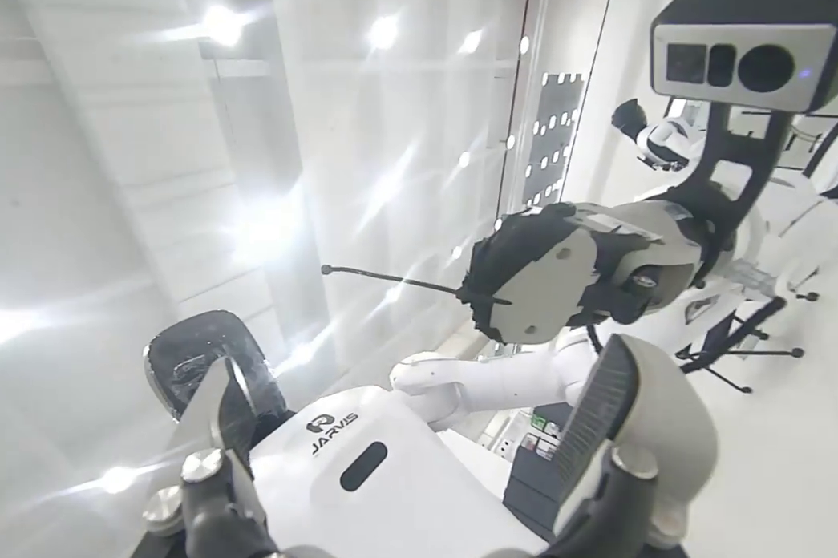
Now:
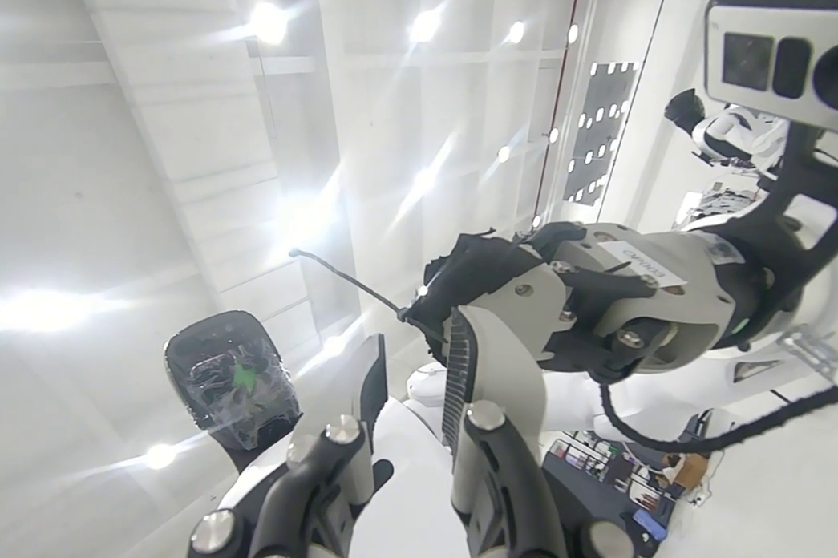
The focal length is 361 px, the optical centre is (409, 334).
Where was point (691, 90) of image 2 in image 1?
[634, 100]
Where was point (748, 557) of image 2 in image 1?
[704, 528]
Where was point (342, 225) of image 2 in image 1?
[307, 231]
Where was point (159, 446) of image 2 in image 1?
[115, 469]
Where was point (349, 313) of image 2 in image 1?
[317, 320]
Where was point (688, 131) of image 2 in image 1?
[633, 137]
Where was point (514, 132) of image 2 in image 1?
[473, 138]
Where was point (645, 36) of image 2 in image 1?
[591, 49]
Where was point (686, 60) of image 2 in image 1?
[629, 70]
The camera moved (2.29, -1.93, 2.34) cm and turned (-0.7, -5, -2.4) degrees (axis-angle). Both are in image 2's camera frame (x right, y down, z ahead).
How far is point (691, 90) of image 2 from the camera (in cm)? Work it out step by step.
Same point in image 1: (634, 100)
Lens distortion: small
Corrected for the turn = (634, 100) rotated by (0.7, 5, 2.4) degrees = (693, 90)
Parallax in x = 693 - 691 = 2 px, too small to triangulate
Estimated depth ~ 224.5 cm
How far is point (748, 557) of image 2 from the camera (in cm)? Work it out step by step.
Same point in image 1: (704, 528)
Lens distortion: small
Corrected for the turn = (704, 528) rotated by (0.7, 5, 2.4) degrees = (749, 551)
Parallax in y = 551 - 557 = -6 px, too small to triangulate
Estimated depth ~ 225.5 cm
